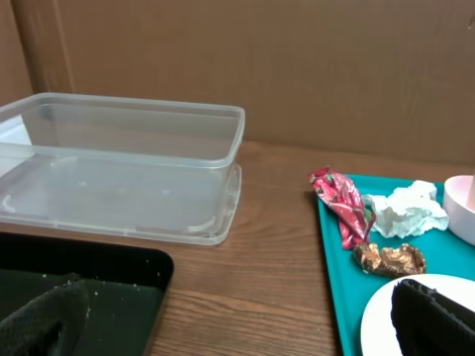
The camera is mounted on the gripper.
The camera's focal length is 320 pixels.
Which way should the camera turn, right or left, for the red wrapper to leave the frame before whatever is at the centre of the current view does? left
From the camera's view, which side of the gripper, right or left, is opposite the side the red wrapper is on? left
